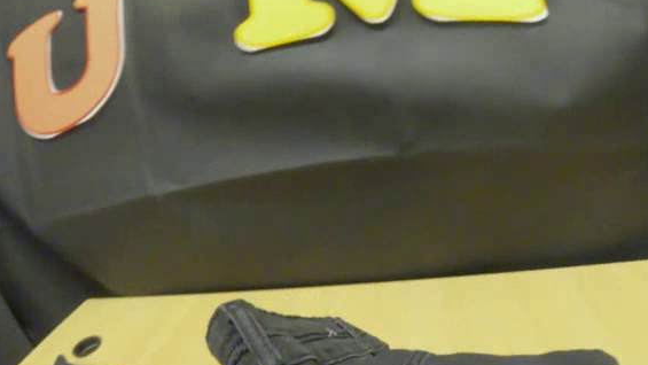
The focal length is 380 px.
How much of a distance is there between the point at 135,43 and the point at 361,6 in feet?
1.143

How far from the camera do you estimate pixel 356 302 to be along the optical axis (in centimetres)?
48.9

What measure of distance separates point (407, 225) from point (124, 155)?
1.565 ft

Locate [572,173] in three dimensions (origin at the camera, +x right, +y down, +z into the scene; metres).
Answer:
(0.346, -0.039, 0.447)

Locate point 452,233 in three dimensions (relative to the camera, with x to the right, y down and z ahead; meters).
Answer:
(0.185, 0.077, 0.511)

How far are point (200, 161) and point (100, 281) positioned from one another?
391mm

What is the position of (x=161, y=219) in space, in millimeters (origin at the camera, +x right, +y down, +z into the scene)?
(-279, 59, 599)

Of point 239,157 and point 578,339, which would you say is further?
point 239,157

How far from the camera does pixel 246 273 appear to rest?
0.599 meters

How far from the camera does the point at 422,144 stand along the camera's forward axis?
1.613ft

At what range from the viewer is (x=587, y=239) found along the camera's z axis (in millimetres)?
466

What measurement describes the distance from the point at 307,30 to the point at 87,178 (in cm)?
46.7

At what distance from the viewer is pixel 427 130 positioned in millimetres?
485

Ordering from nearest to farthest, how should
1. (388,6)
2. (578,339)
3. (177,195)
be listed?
(578,339) < (388,6) < (177,195)

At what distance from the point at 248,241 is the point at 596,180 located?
0.548 metres

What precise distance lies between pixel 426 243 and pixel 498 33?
361 millimetres

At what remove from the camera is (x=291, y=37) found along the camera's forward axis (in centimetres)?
48.9

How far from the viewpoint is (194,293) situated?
63.4cm

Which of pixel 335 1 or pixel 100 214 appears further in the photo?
pixel 100 214

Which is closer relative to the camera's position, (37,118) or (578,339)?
(578,339)

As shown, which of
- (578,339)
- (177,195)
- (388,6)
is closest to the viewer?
(578,339)

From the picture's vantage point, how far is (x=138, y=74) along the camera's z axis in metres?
0.530

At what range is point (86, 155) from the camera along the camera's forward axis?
0.577m
